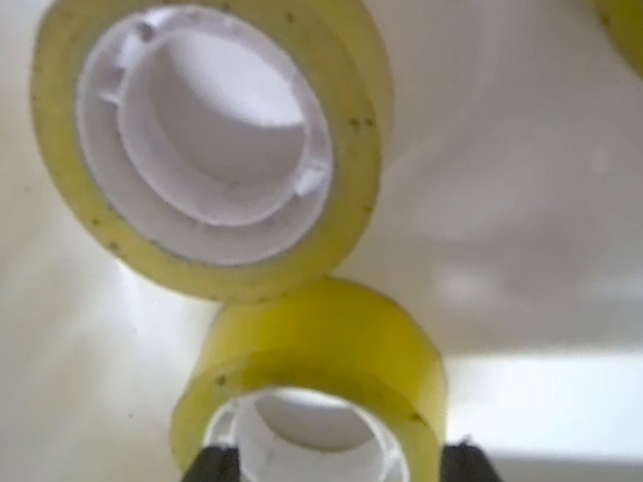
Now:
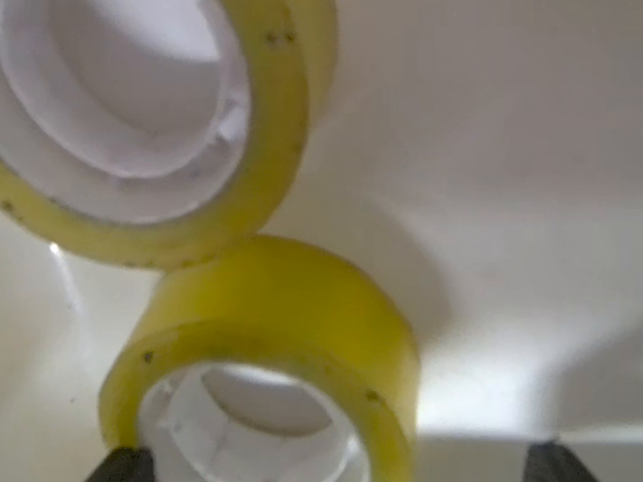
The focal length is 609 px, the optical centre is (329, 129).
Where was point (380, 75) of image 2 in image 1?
[427, 144]
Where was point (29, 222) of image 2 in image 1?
[131, 261]
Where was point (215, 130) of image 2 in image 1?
[293, 188]
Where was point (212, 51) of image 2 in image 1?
[298, 126]
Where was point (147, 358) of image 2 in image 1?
[221, 381]
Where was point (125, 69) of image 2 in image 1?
[214, 132]
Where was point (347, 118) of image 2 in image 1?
[397, 177]
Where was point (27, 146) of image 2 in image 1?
[134, 198]
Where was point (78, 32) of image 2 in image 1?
[176, 101]
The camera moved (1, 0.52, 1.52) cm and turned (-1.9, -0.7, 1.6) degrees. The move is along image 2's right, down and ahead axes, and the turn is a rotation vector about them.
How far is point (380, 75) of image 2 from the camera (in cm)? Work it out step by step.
In image 1: (427, 144)
Lens distortion: small
Without the rotation = (427, 144) rotated by (1.9, 0.7, -1.6) degrees = (435, 121)
Shift in x = 435 - 380 = 55 px
Pixels from centre = 435 - 329 = 106 px
Depth = (focal length · move right - pixels from centre · move ahead) / shift = (609 · 1 - 106 · 1.52) / 55 = (609 - 161.12) / 55 = 447.88 / 55 = 8.1 cm
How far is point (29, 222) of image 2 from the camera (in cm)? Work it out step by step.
In image 1: (131, 261)
Lens distortion: small, but non-square pixels can throw off triangulation
Estimated depth ≈ 7.7 cm
